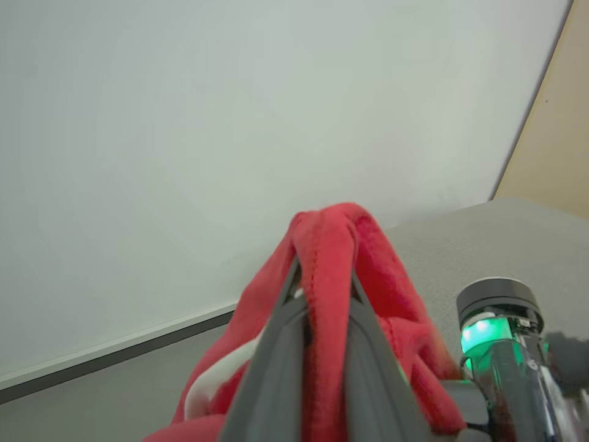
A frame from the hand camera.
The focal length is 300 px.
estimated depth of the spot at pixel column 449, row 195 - 1291 mm
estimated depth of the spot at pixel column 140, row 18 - 487 mm
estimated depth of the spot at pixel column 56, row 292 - 570 mm
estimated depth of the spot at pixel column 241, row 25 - 570 mm
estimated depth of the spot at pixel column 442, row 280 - 536 mm
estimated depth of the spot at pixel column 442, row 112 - 1003 mm
